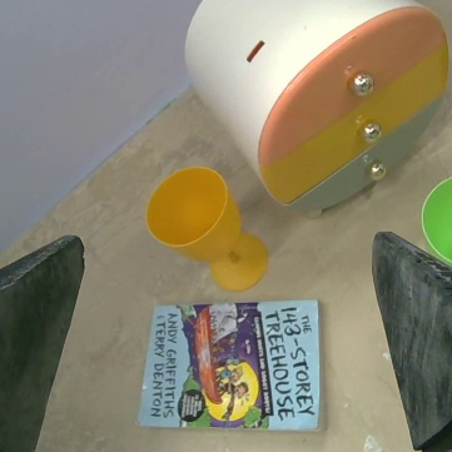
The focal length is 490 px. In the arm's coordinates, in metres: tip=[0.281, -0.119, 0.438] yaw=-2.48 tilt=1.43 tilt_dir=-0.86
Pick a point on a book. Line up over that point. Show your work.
Book: pixel (228, 364)
Spot straight below the gripper: (364, 413)
Error right in the image ≈ -0.136 m
Error up in the image ≈ 0.050 m
Image right, in the arm's axes = (cos(yaw), sin(yaw)) = (cos(-2.48), sin(-2.48)) = (-0.789, -0.614)
Image up, in the arm's axes = (-sin(yaw), cos(yaw)) = (0.614, -0.789)
Move = error right × image right + error up × image up = -0.136 × (-0.789, -0.614) + 0.050 × (0.614, -0.789) = (0.138, 0.044) m
New position = tip + move = (0.281, -0.119) + (0.138, 0.044) = (0.419, -0.075) m
Distance to move = √(0.138² + 0.044²) = 0.145 m
Lined up before the move (within 0.02 m)? 0.145 ≥ 0.02, so no
